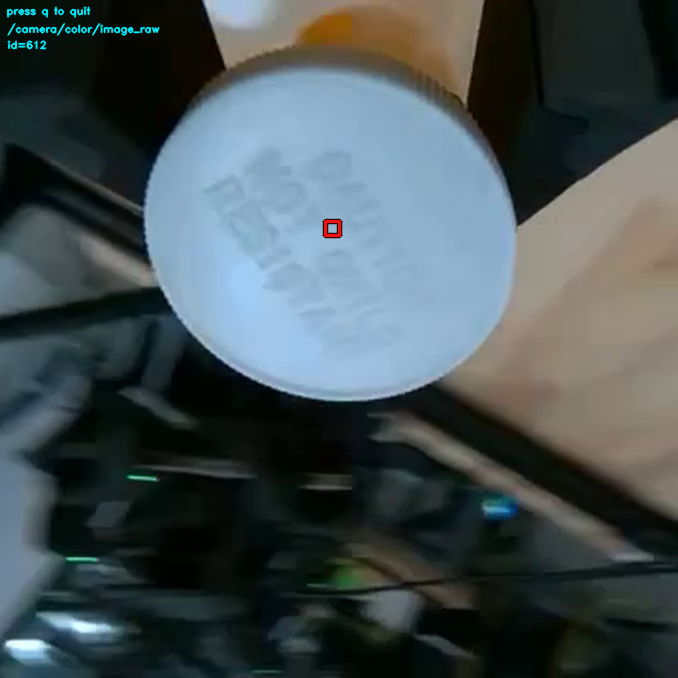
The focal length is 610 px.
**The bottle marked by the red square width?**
4.4 centimetres.

